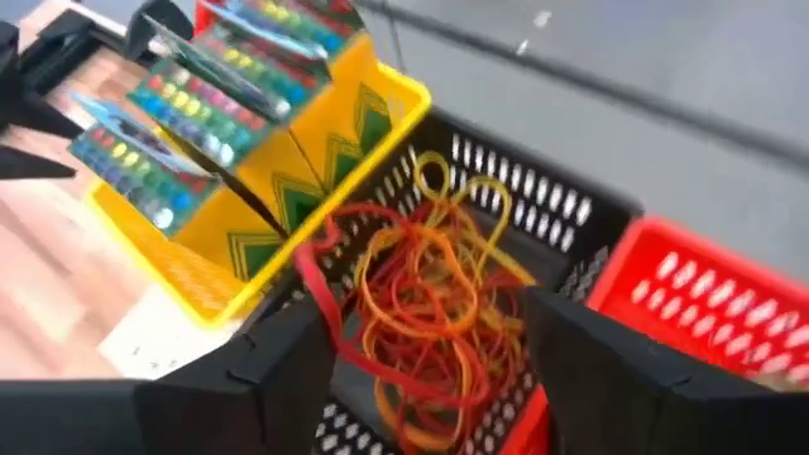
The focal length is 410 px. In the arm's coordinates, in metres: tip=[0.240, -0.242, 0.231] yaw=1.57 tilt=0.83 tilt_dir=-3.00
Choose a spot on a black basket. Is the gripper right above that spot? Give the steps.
Black basket: at (531, 240)
Spot straight below the gripper: (454, 353)
Gap right in the picture ≈ 0.043 m
Gap up in the picture ≈ 0.060 m
Picture right, in the arm's axes = (cos(yaw), sin(yaw)) = (cos(1.57), sin(1.57)) = (0.001, 1.000)
Picture up, in the arm's axes = (-sin(yaw), cos(yaw)) = (-1.000, 0.001)
Move = gap right · picture right + gap up · picture up = 0.043 · (0.001, 1.000) + 0.060 · (-1.000, 0.001) = (-0.060, 0.043) m
New position = tip + move = (0.240, -0.242) + (-0.060, 0.043) = (0.180, -0.199) m
Length of the move = √((-0.060)² + 0.043²) = 0.074 m
Lined up (within 0.02 m)? 0.074 ≥ 0.02, so no
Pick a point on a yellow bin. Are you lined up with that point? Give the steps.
Yellow bin: at (240, 278)
Spot straight below the gripper: (454, 353)
Gap right in the picture ≈ -0.088 m
Gap up in the picture ≈ 0.027 m
Picture right, in the arm's axes = (cos(yaw), sin(yaw)) = (cos(1.57), sin(1.57)) = (0.001, 1.000)
Picture up, in the arm's axes = (-sin(yaw), cos(yaw)) = (-1.000, 0.001)
Move = gap right · picture right + gap up · picture up = -0.088 · (0.001, 1.000) + 0.027 · (-1.000, 0.001) = (-0.027, -0.088) m
New position = tip + move = (0.240, -0.242) + (-0.027, -0.088) = (0.213, -0.330) m
Length of the move = √((-0.027)² + (-0.088)²) = 0.092 m
Lined up (within 0.02 m)? 0.092 ≥ 0.02, so no
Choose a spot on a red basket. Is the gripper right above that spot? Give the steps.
Red basket: at (707, 303)
Spot straight below the gripper: (454, 353)
Gap right in the picture ≈ 0.106 m
Gap up in the picture ≈ 0.016 m
Picture right, in the arm's axes = (cos(yaw), sin(yaw)) = (cos(1.57), sin(1.57)) = (0.001, 1.000)
Picture up, in the arm's axes = (-sin(yaw), cos(yaw)) = (-1.000, 0.001)
Move = gap right · picture right + gap up · picture up = 0.106 · (0.001, 1.000) + 0.016 · (-1.000, 0.001) = (-0.016, 0.106) m
New position = tip + move = (0.240, -0.242) + (-0.016, 0.106) = (0.224, -0.136) m
Length of the move = √((-0.016)² + 0.106²) = 0.107 m
Lined up (within 0.02 m)? 0.107 ≥ 0.02, so no
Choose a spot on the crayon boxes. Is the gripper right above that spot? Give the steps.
Crayon boxes: at (190, 114)
Spot straight below the gripper: (454, 353)
Gap right in the picture ≈ -0.093 m
Gap up in the picture ≈ 0.078 m
Picture right, in the arm's axes = (cos(yaw), sin(yaw)) = (cos(1.57), sin(1.57)) = (0.001, 1.000)
Picture up, in the arm's axes = (-sin(yaw), cos(yaw)) = (-1.000, 0.001)
Move = gap right · picture right + gap up · picture up = -0.093 · (0.001, 1.000) + 0.078 · (-1.000, 0.001) = (-0.078, -0.093) m
New position = tip + move = (0.240, -0.242) + (-0.078, -0.093) = (0.162, -0.335) m
Length of the move = √((-0.078)² + (-0.093)²) = 0.121 m
Lined up (within 0.02 m)? 0.121 ≥ 0.02, so no
